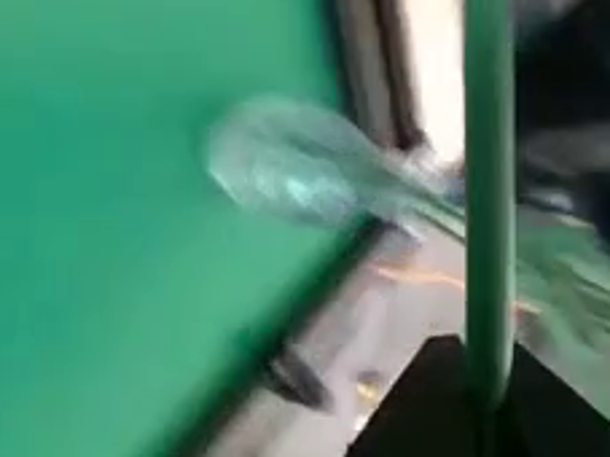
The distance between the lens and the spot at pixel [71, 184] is 17.8 inches.
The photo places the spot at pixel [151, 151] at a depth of 19.5 inches.
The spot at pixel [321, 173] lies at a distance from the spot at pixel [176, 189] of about 3.4 inches.
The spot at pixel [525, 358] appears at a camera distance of 3.7 inches.
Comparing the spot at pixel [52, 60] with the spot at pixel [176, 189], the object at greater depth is the spot at pixel [176, 189].
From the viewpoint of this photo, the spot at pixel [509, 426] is 3.2 inches away.
